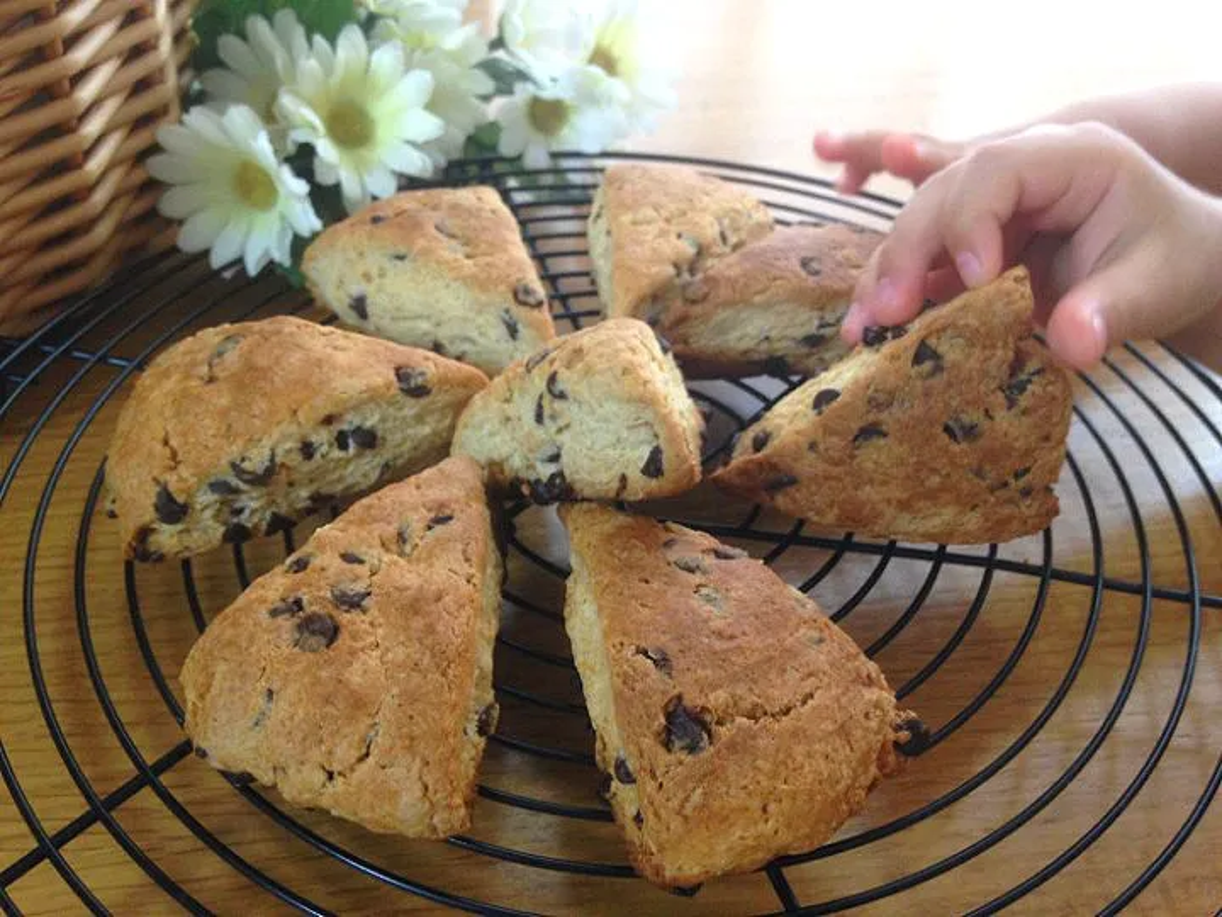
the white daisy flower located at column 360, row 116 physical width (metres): 0.042
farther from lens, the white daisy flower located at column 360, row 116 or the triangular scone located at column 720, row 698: white daisy flower
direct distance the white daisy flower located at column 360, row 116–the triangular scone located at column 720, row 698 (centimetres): 18.7
